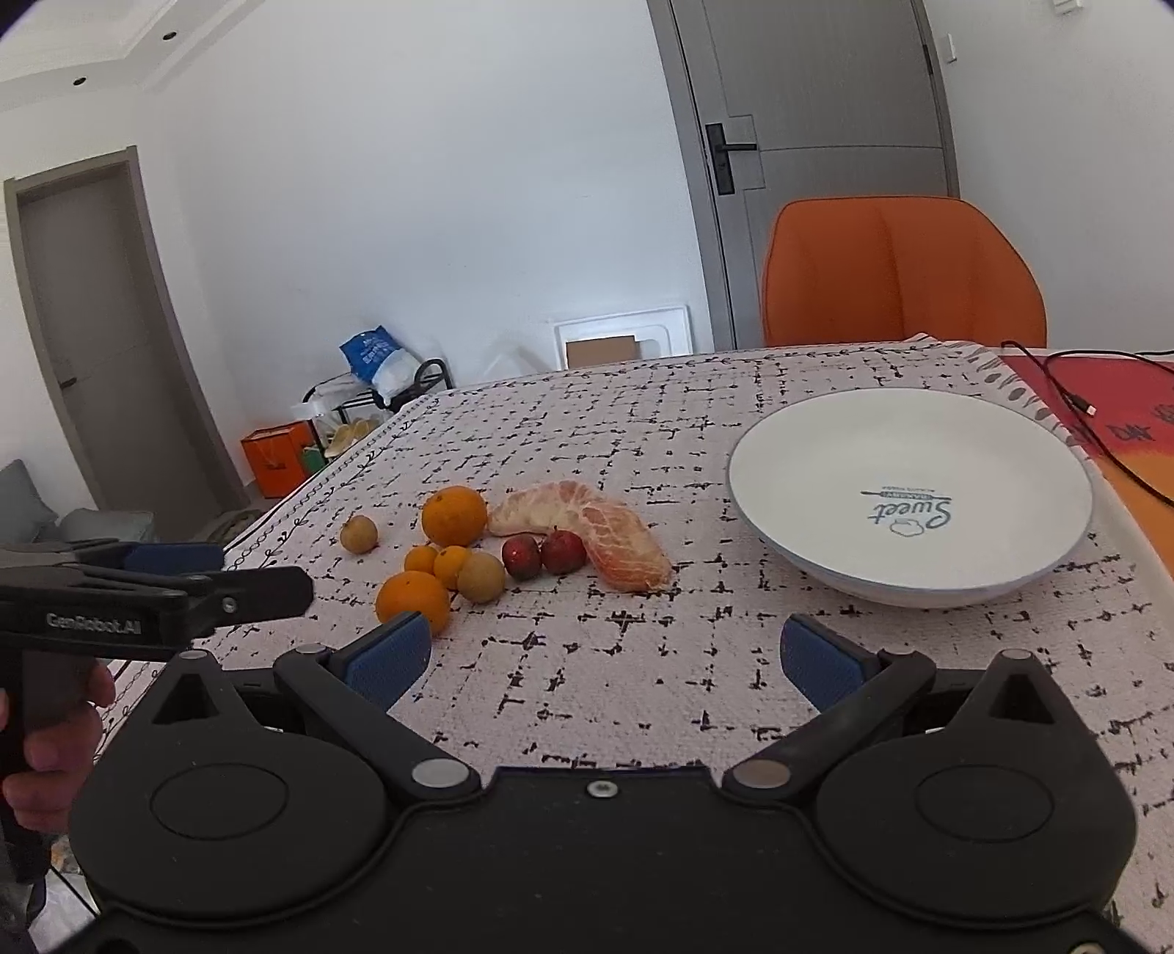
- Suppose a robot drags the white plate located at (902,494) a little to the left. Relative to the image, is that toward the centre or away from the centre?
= toward the centre
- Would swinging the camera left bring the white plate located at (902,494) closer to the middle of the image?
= no
